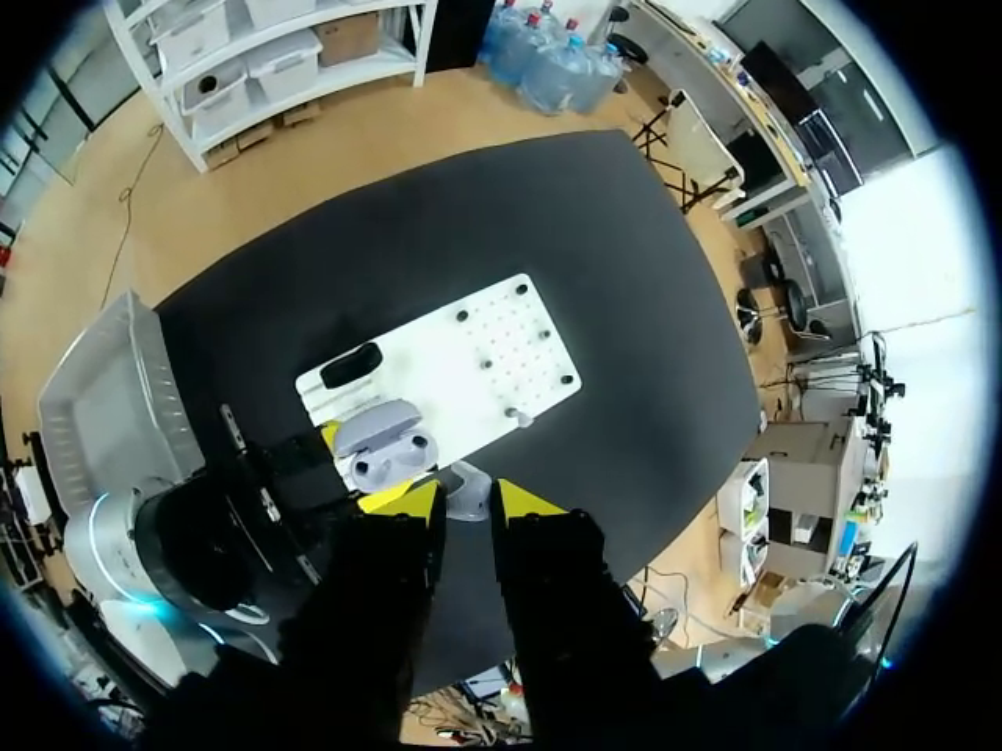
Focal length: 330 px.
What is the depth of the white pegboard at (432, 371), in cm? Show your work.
True span: about 15.6 cm
Endpoints: (409, 324), (471, 452)
Apparent span = sqrt((471 - 409)^2 + (452 - 324)^2) = 142 px
Depth = focal length * true span / apparent span = 330 * 15.6 / 142 = 36.3 cm
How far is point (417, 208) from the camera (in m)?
0.38
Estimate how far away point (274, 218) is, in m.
1.01
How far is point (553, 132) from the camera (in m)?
1.33
